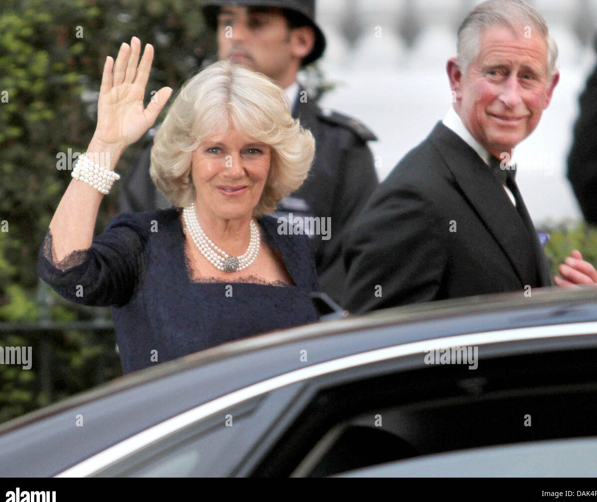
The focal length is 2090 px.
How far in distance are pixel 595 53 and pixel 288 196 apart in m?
3.19

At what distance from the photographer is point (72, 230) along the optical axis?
4697 millimetres

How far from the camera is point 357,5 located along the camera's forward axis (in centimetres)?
1505

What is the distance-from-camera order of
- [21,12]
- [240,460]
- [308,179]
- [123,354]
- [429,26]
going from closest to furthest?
[240,460] < [123,354] < [308,179] < [21,12] < [429,26]

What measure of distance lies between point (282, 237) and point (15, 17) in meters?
4.82

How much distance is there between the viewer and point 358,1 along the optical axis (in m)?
15.1

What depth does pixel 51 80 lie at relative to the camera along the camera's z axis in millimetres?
10198

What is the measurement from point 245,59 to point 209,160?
256 centimetres

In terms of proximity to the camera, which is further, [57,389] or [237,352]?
[57,389]

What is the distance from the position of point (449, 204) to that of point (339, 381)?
219 centimetres

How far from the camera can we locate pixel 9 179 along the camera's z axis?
1007 cm

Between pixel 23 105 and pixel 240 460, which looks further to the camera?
pixel 23 105

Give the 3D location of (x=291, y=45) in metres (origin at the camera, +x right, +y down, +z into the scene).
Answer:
(-0.03, -0.79, 8.00)

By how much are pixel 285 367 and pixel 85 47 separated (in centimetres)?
714

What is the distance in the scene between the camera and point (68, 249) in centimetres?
469

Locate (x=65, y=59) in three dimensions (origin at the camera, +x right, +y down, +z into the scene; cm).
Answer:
(-113, -93, 1018)

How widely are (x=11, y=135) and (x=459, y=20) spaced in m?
5.67

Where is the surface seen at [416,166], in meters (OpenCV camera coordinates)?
(0.31, -0.22, 5.48)

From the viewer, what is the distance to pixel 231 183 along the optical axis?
204 inches

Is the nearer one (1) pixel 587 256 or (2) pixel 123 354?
(2) pixel 123 354

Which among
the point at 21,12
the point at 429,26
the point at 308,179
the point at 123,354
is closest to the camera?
the point at 123,354

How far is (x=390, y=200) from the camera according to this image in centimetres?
535

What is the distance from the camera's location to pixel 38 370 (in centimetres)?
1022
